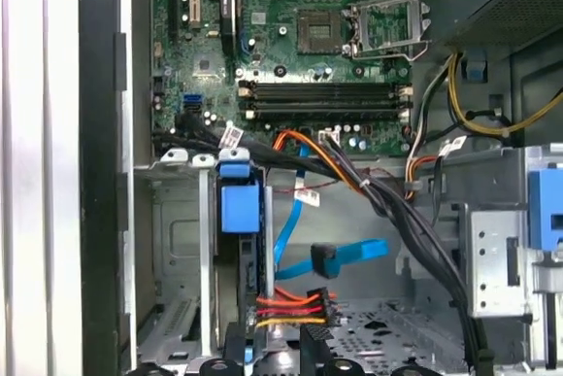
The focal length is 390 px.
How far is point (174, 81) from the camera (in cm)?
36.0
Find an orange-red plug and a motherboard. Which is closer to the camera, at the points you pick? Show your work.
Orange-red plug: pixel (314, 311), depth ≈ 23.1 cm
Motherboard: pixel (311, 42), depth ≈ 36.3 cm
Compare the depths: 23.1 < 36.3
Closer: orange-red plug
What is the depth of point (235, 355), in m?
0.127
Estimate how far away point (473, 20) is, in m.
0.291
